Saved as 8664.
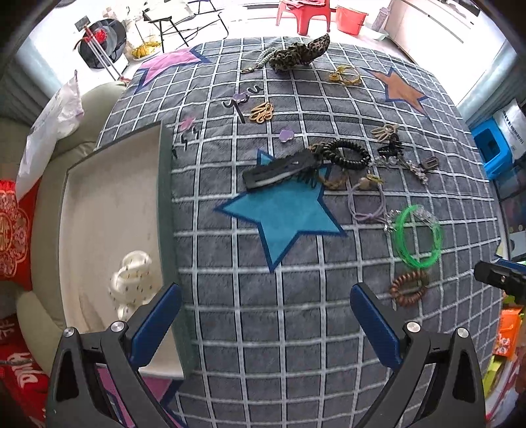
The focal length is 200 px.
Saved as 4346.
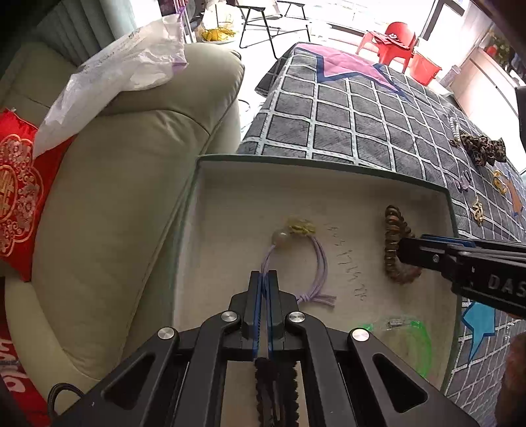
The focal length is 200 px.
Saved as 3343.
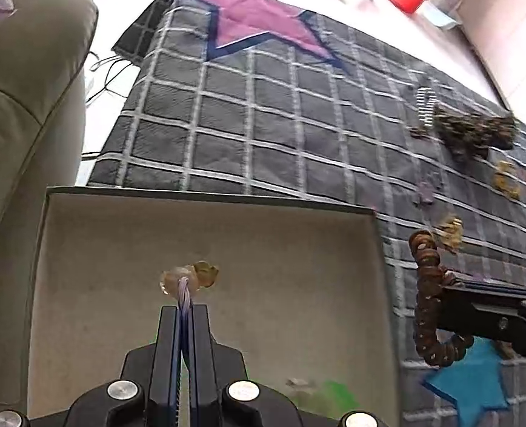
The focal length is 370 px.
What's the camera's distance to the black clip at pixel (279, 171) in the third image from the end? approx. 0.215 meters
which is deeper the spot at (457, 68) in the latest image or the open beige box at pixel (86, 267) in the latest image the spot at (457, 68) in the latest image
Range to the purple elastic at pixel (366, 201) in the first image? approx. 0.210 meters
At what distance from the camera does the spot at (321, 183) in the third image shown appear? approx. 0.290 meters
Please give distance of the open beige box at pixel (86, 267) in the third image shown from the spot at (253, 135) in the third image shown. approx. 0.161 meters
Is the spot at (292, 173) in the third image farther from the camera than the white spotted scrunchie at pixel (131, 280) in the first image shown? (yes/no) yes
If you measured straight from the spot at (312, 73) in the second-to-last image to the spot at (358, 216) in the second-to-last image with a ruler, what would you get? approx. 0.206 meters
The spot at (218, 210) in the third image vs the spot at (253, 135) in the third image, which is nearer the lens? the spot at (218, 210) in the third image
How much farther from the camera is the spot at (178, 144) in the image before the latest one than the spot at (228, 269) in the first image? 0.101 meters
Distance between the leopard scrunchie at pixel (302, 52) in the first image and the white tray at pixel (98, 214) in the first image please approx. 0.385 meters
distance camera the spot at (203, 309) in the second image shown approx. 0.124 meters
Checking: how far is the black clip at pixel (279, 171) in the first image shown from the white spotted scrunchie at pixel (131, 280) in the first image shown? approx. 0.185 meters
